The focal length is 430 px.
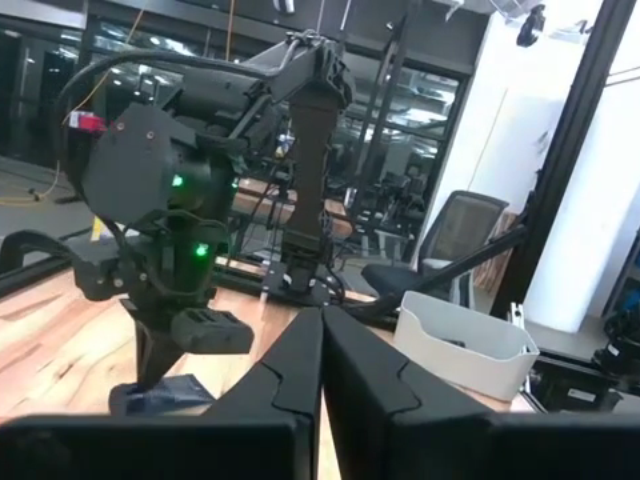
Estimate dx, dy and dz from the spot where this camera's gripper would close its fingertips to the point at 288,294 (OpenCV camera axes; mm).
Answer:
(-58, 77, 662)

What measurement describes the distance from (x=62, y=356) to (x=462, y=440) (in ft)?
1.609

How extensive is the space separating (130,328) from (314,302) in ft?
1.098

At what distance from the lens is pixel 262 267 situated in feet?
3.006

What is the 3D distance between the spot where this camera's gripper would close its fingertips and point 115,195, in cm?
21.4

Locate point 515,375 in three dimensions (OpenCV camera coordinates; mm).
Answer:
(268, 187, 615)

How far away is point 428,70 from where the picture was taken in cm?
477.1

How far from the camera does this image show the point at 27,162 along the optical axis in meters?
4.628

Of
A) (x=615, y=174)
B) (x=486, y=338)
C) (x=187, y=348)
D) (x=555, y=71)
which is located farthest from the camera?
(x=555, y=71)

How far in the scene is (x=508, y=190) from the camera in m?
4.711

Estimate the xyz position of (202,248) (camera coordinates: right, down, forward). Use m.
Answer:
(-0.095, 0.007, 0.340)

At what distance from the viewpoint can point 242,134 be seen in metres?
0.323

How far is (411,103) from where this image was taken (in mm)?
4796

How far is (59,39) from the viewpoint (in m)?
4.475

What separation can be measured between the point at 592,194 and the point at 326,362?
15.532 ft

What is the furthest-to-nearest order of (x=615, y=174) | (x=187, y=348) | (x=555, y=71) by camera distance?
(x=555, y=71) > (x=615, y=174) > (x=187, y=348)

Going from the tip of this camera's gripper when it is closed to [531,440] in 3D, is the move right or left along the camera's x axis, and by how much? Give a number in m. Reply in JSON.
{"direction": "right", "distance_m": 0.017}

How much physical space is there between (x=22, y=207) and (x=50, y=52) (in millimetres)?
1868

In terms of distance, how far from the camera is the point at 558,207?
0.750m

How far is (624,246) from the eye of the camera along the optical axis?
4.214m

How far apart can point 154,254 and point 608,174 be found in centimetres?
463.9

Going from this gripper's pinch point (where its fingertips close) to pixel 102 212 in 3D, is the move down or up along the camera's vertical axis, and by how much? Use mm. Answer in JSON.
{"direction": "up", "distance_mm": 38}

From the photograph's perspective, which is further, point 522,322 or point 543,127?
point 543,127

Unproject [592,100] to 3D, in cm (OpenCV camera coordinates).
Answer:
(43.1, -22.1, 72.1)

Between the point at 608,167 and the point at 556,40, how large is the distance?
1.438 meters

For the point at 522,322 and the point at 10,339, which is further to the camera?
the point at 522,322

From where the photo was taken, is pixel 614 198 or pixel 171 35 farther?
pixel 171 35
